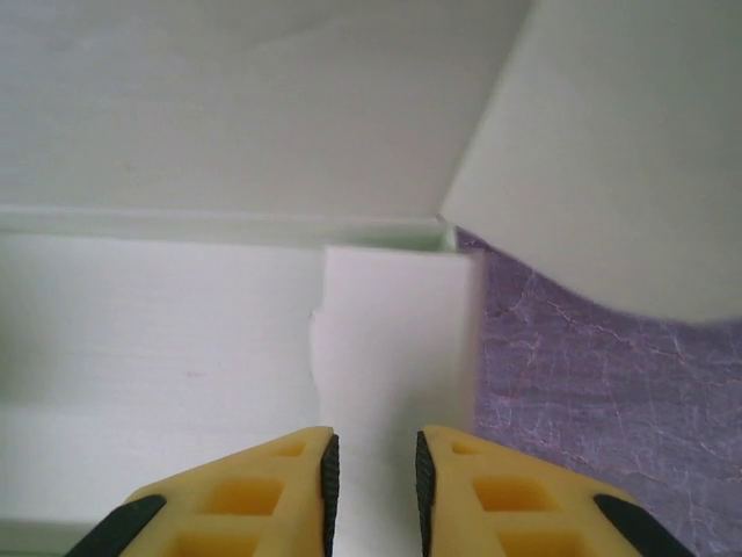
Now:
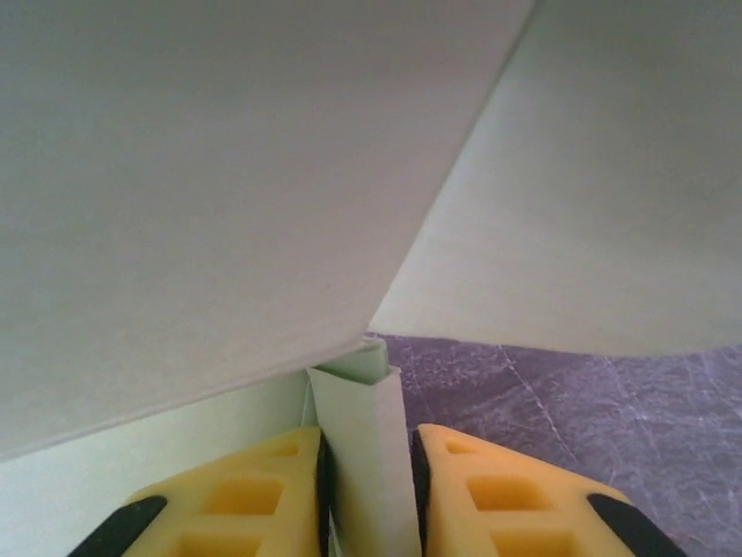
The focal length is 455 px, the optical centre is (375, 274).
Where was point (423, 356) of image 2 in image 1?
[573, 378]
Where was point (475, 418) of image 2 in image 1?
[588, 409]
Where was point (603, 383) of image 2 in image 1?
[647, 414]
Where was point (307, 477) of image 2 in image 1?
on the gripper
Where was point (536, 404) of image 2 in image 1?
[616, 412]
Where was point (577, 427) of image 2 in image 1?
[631, 427]
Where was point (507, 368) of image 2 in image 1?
[608, 394]
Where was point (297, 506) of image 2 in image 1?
on the gripper
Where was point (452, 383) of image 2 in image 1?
[582, 392]
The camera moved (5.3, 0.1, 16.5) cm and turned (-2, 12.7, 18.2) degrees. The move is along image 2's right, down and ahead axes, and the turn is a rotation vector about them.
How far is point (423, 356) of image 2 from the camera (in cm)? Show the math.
Same point in image 1: (573, 378)
Lens distortion: small
Corrected for the turn = (573, 378) rotated by (2, -12.7, -18.2) degrees = (481, 308)
Disparity in x = 481 − 423 = 58 px
Pixels from centre = 481 − 375 = 106 px
Depth = (focal length × move right − pixels from centre × move ahead) ÷ disparity = (455 × 5.3 − 106 × 16.5) ÷ 58 = (2411.5 − 1749) ÷ 58 = 662.5 ÷ 58 = 11.4 cm
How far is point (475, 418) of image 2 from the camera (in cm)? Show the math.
Same point in image 1: (588, 409)
Lens distortion: small
Corrected for the turn = (588, 409) rotated by (2, -12.7, -18.2) degrees = (501, 330)
Disparity in y = 330 − 418 = -88 px
Pixels from centre = 330 − 274 = 56 px
Depth = (focal length × move down − pixels from centre × move ahead) ÷ disparity = (455 × 0.1 − 56 × 16.5) ÷ (-88) = (45.5 − 924) ÷ (-88) = -878.5 ÷ (-88) = 10.0 cm
